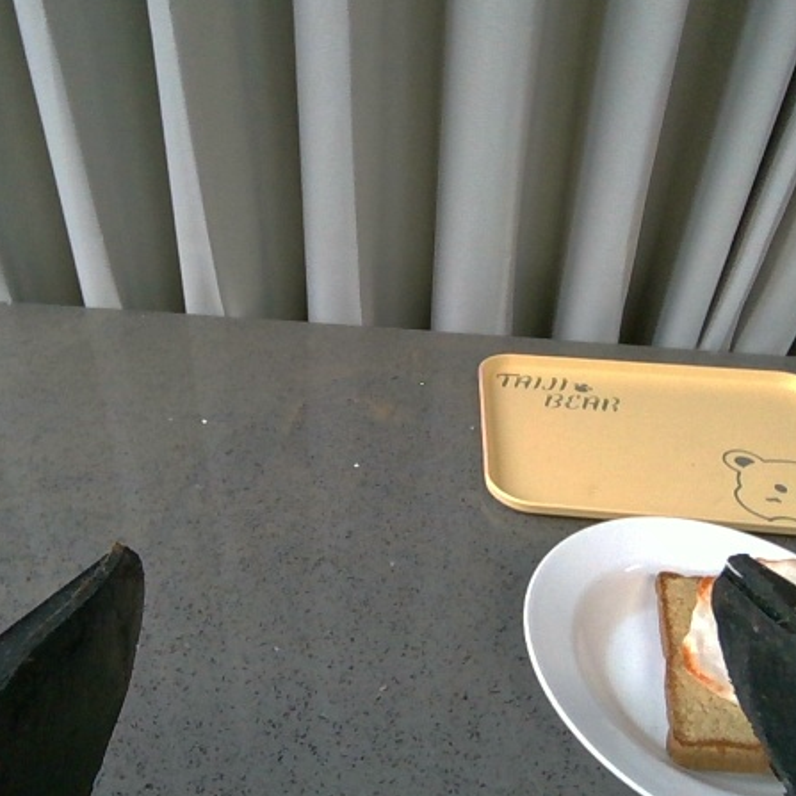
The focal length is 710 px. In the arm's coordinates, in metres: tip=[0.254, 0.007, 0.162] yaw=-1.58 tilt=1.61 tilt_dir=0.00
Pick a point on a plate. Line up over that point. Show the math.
Plate: pixel (592, 629)
Spot straight below the gripper: below the image
Gap right in the image ≈ 0.126 m
Gap up in the image ≈ 0.212 m
Image right, in the arm's axes = (cos(yaw), sin(yaw)) = (cos(-1.58), sin(-1.58)) = (-0.009, -1.000)
Image up, in the arm's axes = (-sin(yaw), cos(yaw)) = (1.000, -0.009)
Move = gap right × image right + gap up × image up = 0.126 × (-0.009, -1.000) + 0.212 × (1.000, -0.009) = (0.211, -0.128) m
Goal = tip + move = (0.254, 0.007) + (0.211, -0.128) = (0.465, -0.121) m
Length of the move = √(0.211² + (-0.128)²) = 0.247 m
Lined up before moving (within 0.02 m)? 0.247 ≥ 0.02, so no
